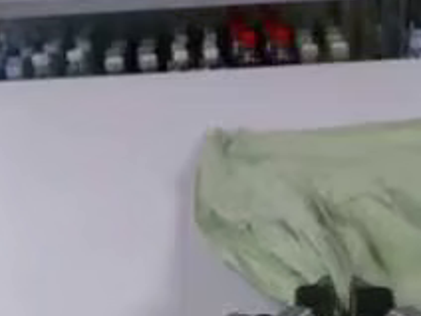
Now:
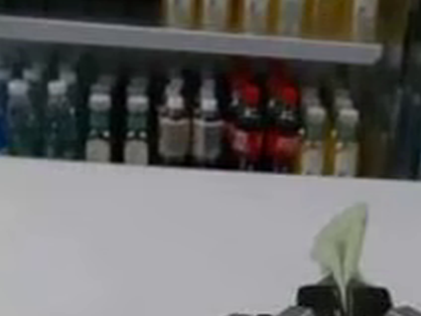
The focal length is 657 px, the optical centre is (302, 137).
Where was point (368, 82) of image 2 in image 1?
[358, 19]
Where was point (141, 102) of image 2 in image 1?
[151, 59]
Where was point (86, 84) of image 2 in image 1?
[100, 50]
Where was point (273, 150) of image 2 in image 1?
hidden
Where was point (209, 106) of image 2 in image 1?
[212, 55]
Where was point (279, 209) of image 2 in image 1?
[235, 88]
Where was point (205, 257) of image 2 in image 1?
[176, 119]
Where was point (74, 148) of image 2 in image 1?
hidden
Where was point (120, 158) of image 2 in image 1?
hidden
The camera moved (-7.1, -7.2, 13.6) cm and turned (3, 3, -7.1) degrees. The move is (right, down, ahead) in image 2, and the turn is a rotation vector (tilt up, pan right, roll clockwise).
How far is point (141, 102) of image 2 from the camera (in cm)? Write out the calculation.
Same point in image 1: (151, 59)
Lens distortion: small
Without the rotation = (151, 59) rotated by (-3, -3, 7.1) degrees = (124, 73)
Shift in y = 73 − 102 = -29 px
Pixels from centre = 73 − 137 = -64 px
Depth = (focal length × move down − pixels from centre × move ahead) / shift = (657 × (-7.2) − (-64) × 13.6) / (-29) = (-4730.4 − (-870.4)) / (-29) = -3860 / (-29) = 133.1 cm
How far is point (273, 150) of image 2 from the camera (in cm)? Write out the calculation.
Same point in image 1: hidden, so can't triangulate
Depth ≈ 138.0 cm
